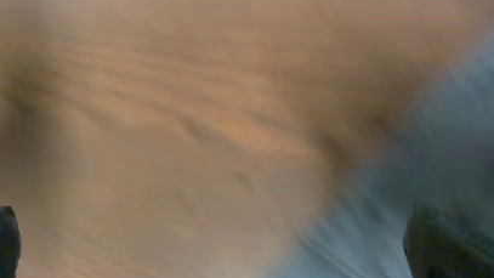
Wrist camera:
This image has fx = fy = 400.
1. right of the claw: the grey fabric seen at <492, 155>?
yep
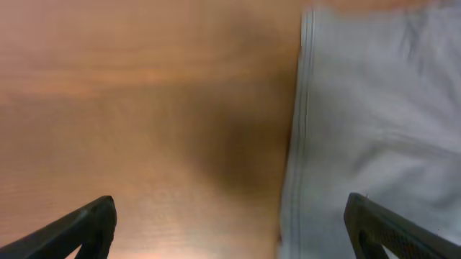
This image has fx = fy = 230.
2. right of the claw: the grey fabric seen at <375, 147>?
yep
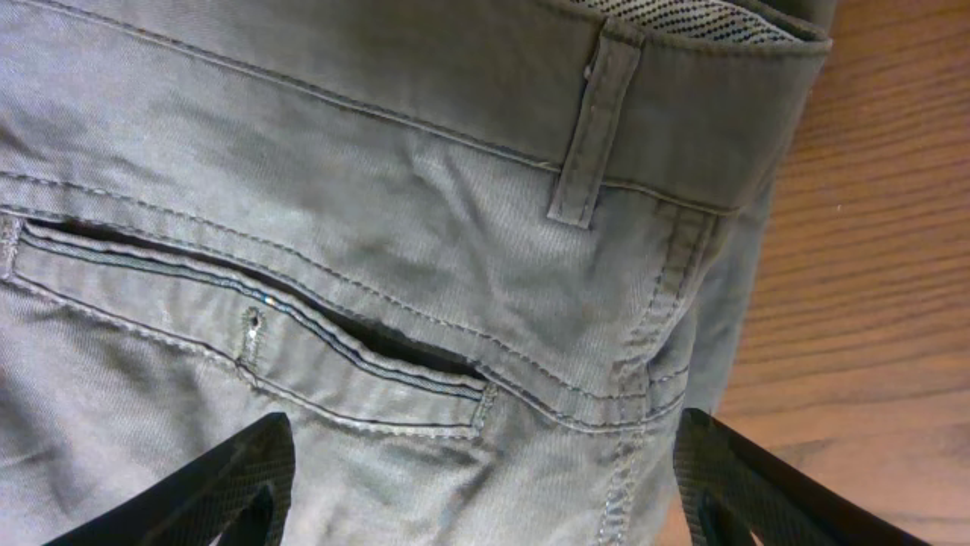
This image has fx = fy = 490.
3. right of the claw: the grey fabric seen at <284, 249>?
nope
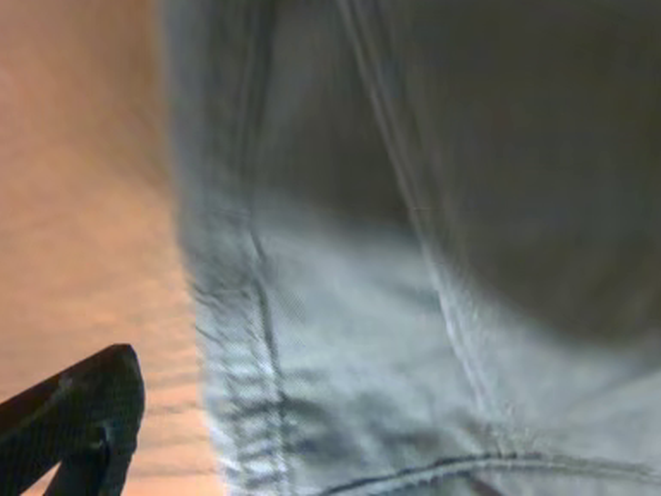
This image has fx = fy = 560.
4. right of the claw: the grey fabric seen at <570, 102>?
yep
